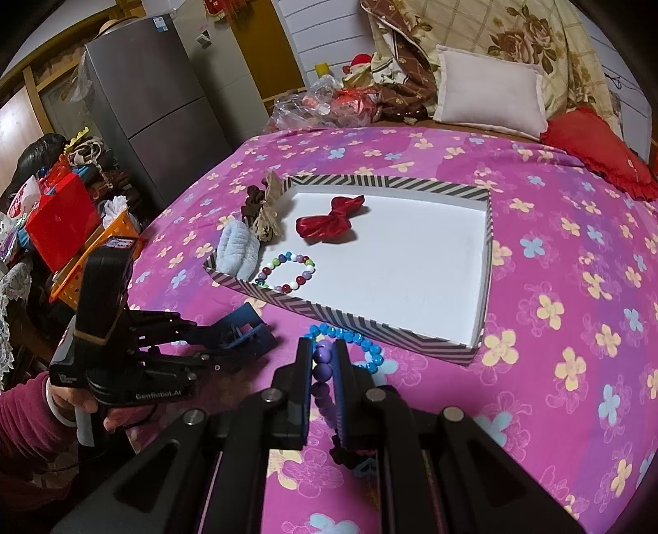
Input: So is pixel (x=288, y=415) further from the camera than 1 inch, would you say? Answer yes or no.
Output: yes
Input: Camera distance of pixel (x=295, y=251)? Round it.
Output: Somewhere near 0.33 meters.
